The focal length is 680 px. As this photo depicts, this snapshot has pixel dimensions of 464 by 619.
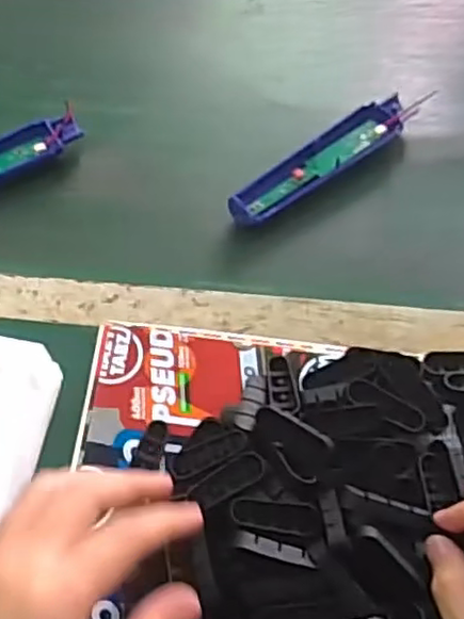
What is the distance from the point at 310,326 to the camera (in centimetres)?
47.9

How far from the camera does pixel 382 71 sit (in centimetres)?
63.9

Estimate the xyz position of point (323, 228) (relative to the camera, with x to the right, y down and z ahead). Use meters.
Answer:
(0.069, -0.061, 0.539)

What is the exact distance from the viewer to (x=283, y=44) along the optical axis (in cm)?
65.9

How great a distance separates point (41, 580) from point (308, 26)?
576 mm

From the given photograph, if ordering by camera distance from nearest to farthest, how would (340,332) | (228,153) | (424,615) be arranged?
(424,615)
(340,332)
(228,153)

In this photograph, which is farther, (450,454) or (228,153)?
(228,153)

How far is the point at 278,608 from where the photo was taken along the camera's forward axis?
33.3cm

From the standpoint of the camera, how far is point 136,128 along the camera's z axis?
1.913ft

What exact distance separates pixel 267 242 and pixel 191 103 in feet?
0.542

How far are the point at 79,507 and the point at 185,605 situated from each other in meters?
0.061

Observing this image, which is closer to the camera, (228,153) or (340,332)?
(340,332)

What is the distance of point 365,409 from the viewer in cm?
40.5

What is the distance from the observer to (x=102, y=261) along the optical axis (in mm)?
542

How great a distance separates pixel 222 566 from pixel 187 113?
1.305 feet

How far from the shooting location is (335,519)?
354 mm

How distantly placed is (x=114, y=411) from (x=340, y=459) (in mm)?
143

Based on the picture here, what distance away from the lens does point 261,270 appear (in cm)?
53.1

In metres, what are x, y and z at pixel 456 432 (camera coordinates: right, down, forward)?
(0.134, 0.075, 0.422)

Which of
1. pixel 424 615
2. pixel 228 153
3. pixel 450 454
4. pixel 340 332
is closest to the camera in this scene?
pixel 424 615

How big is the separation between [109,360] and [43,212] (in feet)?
0.585

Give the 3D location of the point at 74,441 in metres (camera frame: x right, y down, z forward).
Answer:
(-0.103, 0.086, 0.429)

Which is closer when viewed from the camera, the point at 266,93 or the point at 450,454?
the point at 450,454
